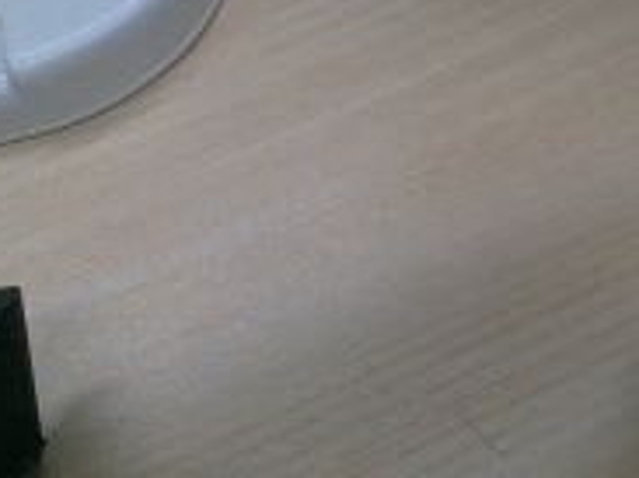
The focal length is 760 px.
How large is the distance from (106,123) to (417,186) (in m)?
0.05

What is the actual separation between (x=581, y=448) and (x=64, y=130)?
94 mm

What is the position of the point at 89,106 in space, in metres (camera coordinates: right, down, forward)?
(-0.038, -0.022, 0.126)

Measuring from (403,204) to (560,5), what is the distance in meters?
0.05

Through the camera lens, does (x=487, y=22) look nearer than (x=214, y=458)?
No

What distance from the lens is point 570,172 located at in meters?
0.12

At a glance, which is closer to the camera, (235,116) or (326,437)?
(326,437)

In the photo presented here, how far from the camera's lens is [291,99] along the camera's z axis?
13.0 cm

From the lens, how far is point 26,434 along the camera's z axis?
0.280 feet

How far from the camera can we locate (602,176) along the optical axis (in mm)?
121

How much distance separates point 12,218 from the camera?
0.12m

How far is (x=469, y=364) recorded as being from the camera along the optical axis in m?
0.11

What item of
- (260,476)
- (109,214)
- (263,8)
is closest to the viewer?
(260,476)

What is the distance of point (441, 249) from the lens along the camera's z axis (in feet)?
0.38

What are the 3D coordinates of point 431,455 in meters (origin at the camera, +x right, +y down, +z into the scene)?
(0.015, 0.029, 0.100)

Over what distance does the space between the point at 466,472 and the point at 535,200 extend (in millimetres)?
45

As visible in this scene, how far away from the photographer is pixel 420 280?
0.11 metres

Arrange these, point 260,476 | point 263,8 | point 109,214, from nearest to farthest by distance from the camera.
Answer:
point 260,476 → point 109,214 → point 263,8

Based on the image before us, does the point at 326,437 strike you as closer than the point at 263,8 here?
Yes

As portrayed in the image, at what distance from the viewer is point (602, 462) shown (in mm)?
99

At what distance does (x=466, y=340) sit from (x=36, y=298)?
64 millimetres

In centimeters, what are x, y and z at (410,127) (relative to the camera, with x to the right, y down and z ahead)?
(1.5, -1.8, 12.7)
